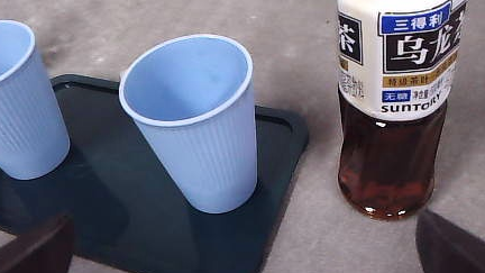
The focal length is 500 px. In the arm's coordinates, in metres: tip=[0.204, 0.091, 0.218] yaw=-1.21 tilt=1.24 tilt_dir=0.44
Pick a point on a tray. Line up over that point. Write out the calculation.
Tray: at (101, 210)
Going straight down, the gripper lands: below the image
Gap right in the image ≈ -0.146 m
Gap up in the image ≈ 0.160 m
Image right, in the arm's axes = (cos(yaw), sin(yaw)) = (cos(-1.21), sin(-1.21)) = (0.353, -0.936)
Image up, in the arm's axes = (-sin(yaw), cos(yaw)) = (0.936, 0.353)
Move = gap right * image right + gap up * image up = -0.146 * (0.353, -0.936) + 0.160 * (0.936, 0.353) = (0.098, 0.193) m
Goal = tip + move = (0.204, 0.091) + (0.098, 0.193) = (0.302, 0.284) m
Distance to move = sqrt(0.098^2 + 0.193^2) = 0.216 m
Lined up before moving (within 0.02 m)? 0.216 >= 0.02, so no
